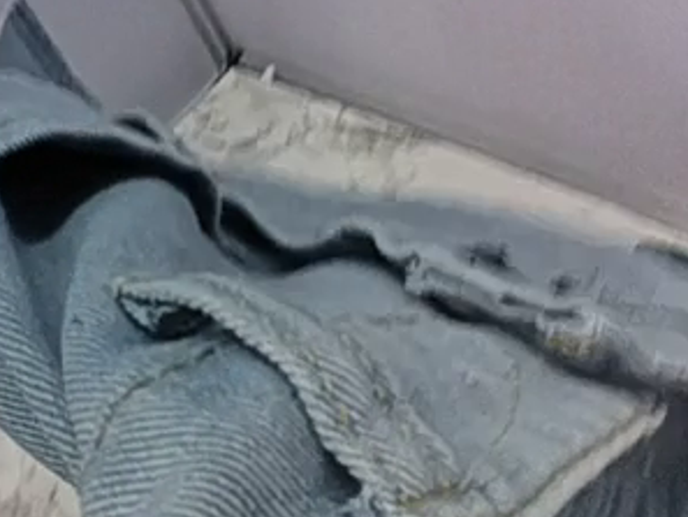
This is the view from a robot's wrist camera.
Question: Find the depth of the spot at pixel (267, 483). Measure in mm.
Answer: roughly 79 millimetres

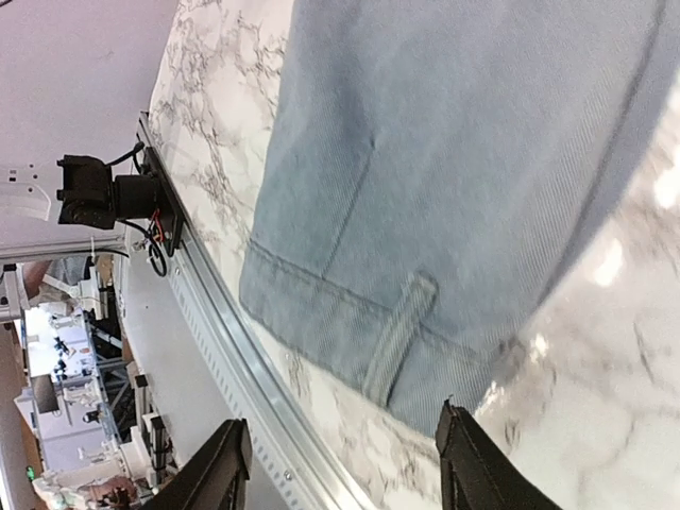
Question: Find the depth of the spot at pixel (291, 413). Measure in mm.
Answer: roughly 270 millimetres

